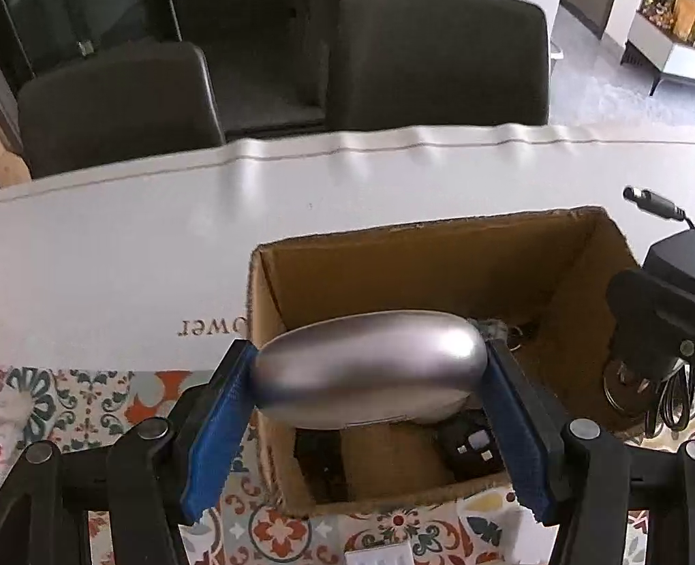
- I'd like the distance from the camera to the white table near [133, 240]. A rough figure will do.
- 44 centimetres
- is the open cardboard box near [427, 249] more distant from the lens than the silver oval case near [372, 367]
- yes
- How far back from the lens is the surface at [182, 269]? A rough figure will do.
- 42 centimetres
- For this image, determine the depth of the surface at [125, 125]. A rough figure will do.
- 52 centimetres
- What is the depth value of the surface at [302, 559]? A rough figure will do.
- 28 centimetres
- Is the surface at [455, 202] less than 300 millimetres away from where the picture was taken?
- no
